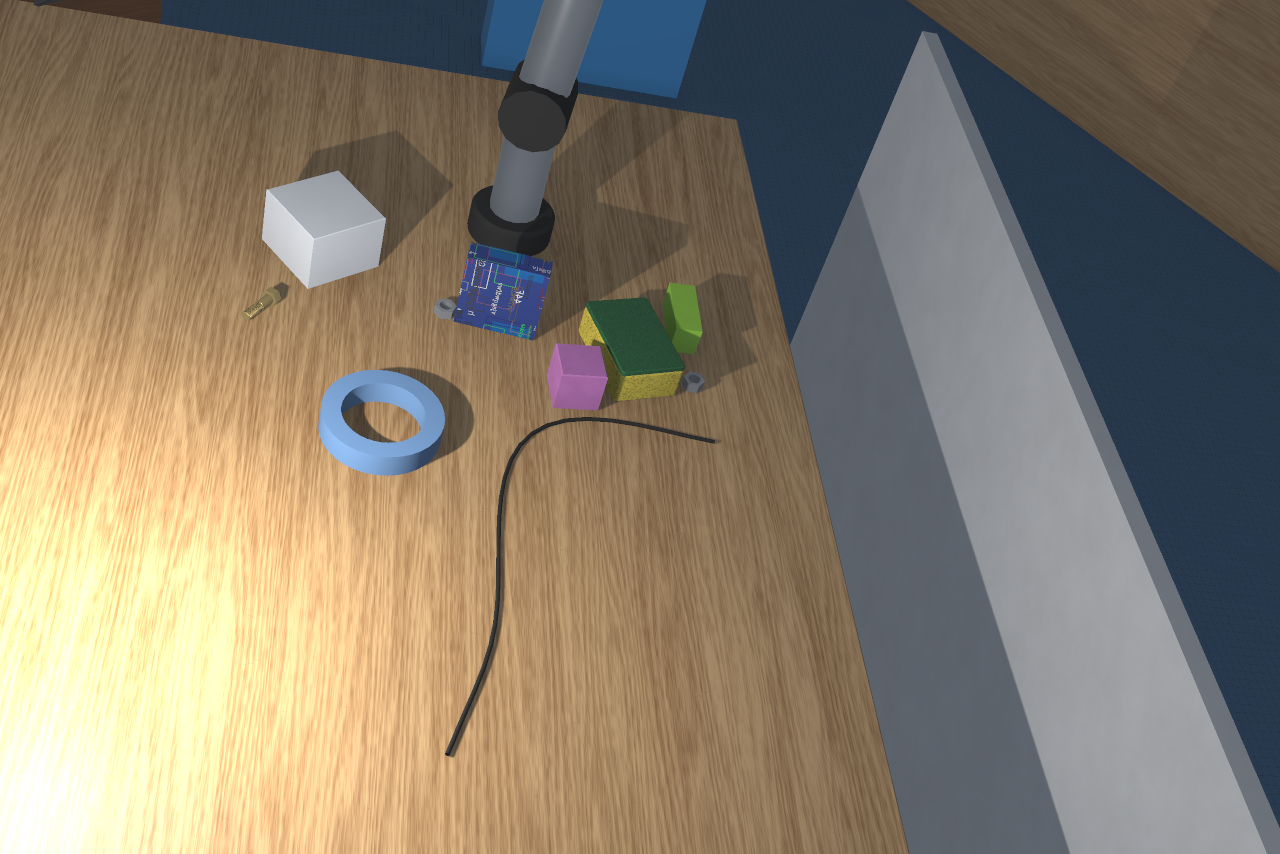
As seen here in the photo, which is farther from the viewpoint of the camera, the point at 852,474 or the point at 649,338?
the point at 852,474

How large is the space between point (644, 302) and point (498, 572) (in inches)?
14.83

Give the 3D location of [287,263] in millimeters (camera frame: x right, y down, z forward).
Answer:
(-351, -163, 1503)

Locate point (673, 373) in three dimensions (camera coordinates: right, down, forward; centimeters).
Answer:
(3.3, -5.3, 148.5)

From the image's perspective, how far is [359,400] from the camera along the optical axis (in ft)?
4.570

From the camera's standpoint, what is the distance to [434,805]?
3.679 ft

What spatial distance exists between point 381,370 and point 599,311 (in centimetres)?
23.7

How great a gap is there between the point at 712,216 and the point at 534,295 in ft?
1.150

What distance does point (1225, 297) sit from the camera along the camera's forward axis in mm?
3205

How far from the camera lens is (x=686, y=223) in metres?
1.729

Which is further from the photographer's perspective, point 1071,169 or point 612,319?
point 1071,169

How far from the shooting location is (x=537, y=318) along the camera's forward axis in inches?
59.00

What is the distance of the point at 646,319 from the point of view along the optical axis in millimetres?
1522

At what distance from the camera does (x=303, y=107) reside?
1705mm

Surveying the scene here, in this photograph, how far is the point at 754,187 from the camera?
10.037 ft

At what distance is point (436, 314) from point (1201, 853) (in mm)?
848

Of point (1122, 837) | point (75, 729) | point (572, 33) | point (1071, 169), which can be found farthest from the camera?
point (1071, 169)

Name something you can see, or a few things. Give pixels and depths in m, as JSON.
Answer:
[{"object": "nut", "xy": [693, 382], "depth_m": 1.534}]
